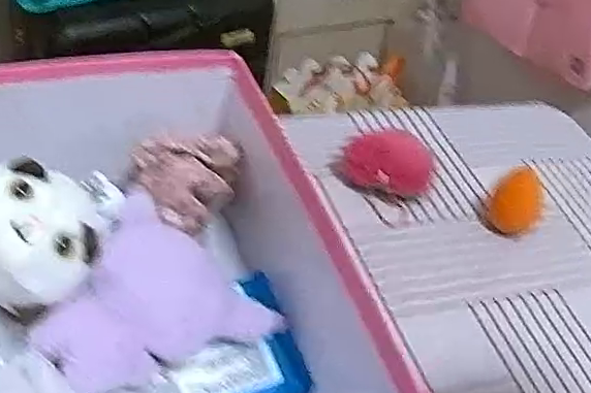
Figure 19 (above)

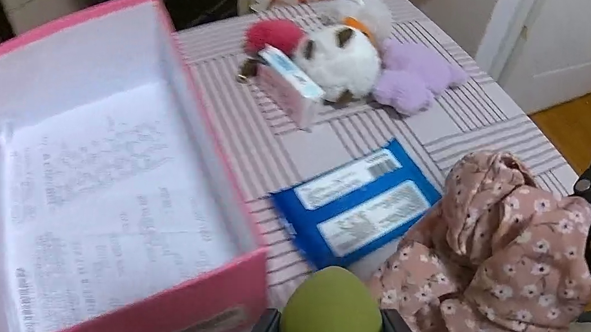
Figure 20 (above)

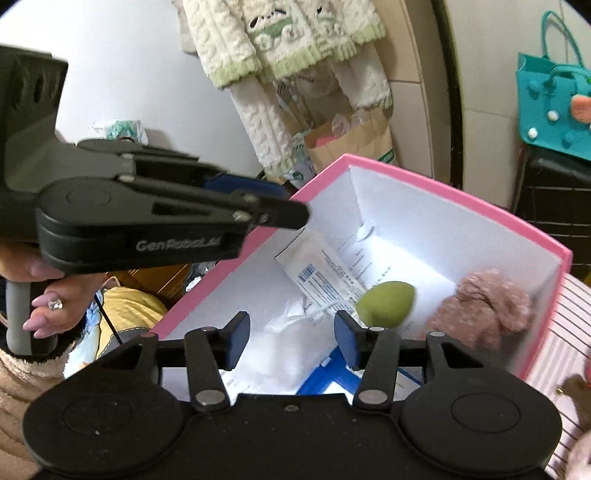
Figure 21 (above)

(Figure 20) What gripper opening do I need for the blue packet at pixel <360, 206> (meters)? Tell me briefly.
Somewhere near 0.075 m.
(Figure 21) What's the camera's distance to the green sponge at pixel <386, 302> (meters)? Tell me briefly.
About 0.217 m.
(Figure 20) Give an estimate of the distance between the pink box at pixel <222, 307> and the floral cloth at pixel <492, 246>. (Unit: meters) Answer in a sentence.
My estimate is 0.156 m.
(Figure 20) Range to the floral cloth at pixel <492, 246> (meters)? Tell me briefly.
0.142 m, roughly.
